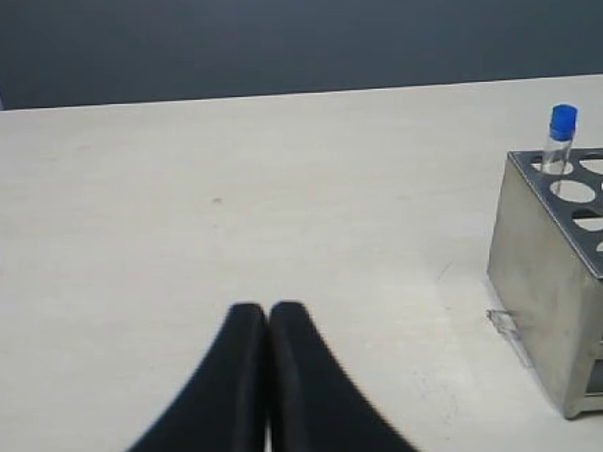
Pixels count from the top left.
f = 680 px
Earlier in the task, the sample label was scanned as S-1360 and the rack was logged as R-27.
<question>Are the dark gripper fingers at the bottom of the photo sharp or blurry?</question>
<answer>They look blurry and out of focus.</answer>
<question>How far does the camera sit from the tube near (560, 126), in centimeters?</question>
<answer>37.9</answer>
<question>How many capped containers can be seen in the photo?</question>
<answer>There is one capped container.</answer>
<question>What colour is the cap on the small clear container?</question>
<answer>The cap is blue.</answer>
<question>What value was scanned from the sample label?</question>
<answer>S-1360</answer>
